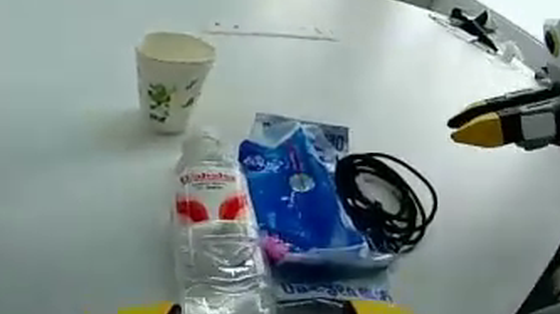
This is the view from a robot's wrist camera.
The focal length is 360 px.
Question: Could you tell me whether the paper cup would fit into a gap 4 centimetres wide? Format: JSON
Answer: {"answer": false}

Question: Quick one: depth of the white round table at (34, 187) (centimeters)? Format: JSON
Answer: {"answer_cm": 24.1}

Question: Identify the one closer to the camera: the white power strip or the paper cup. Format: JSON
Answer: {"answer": "paper cup"}

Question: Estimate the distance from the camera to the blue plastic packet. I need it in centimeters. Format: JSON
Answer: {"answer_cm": 28.0}

